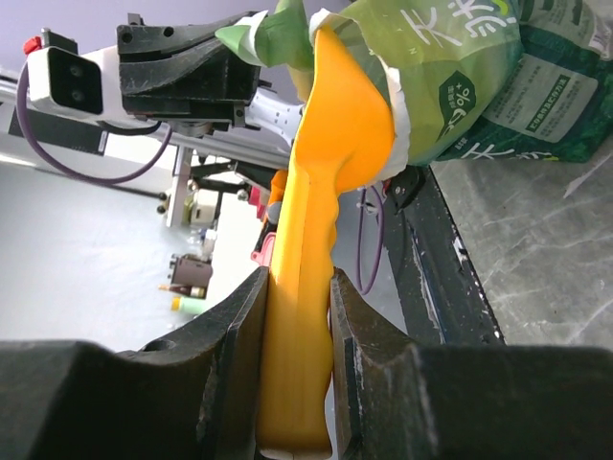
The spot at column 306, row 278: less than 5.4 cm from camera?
nope
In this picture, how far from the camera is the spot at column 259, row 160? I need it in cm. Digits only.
85.1
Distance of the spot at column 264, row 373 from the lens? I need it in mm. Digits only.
111
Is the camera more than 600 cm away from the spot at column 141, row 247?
nope
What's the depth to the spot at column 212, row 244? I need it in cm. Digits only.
310.7
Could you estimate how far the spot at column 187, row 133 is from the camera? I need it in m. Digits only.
0.404
